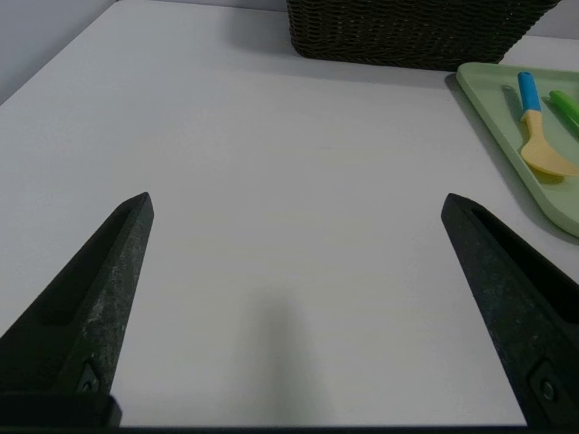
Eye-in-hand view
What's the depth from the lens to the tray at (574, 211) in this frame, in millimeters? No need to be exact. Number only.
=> 299
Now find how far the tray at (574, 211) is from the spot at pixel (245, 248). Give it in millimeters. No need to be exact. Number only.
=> 245
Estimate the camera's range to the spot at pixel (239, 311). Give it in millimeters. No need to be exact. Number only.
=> 212
